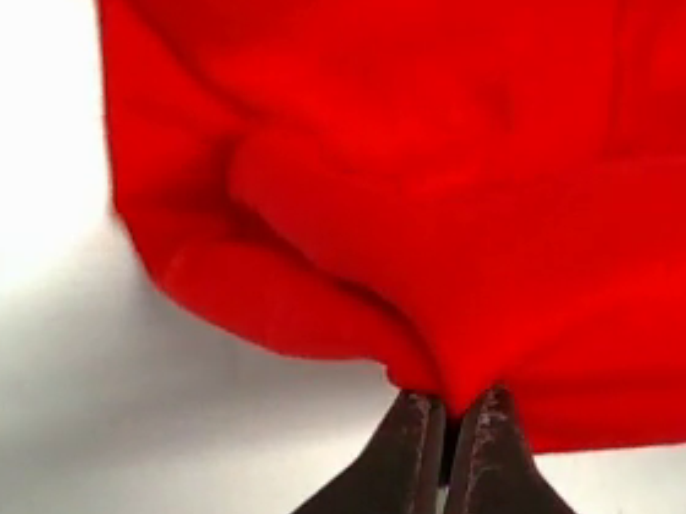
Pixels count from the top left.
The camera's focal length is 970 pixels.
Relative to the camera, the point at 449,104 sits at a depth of 34.3 centimeters.
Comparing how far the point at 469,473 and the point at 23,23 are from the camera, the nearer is the point at 469,473.
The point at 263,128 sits 31.6 centimeters from the camera.
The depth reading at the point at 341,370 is 34.5 centimeters.
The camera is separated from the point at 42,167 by 30.2 centimeters.
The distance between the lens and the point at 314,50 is 32.2 centimeters.
